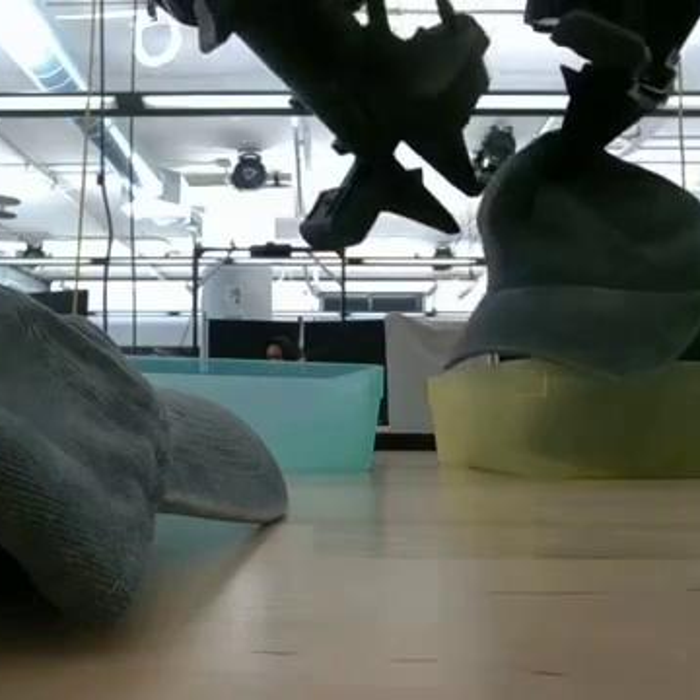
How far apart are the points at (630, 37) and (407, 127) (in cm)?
13.6
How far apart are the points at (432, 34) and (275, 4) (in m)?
0.089
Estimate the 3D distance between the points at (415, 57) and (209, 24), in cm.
11.6
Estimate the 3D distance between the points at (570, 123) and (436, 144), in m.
0.102
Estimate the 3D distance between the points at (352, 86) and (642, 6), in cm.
20.7
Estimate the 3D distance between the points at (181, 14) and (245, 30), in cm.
6.5
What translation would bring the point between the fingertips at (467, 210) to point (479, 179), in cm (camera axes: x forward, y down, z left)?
-0.6, -2.1, -0.7
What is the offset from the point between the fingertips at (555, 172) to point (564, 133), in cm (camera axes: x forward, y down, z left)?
-2.3, -2.2, 0.2
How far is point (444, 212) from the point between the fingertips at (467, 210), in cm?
3.3
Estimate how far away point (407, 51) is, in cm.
35.9
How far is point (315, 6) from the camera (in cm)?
35.0
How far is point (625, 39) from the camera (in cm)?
36.3
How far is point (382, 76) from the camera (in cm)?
36.0
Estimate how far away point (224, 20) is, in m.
0.342
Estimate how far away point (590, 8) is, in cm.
37.1
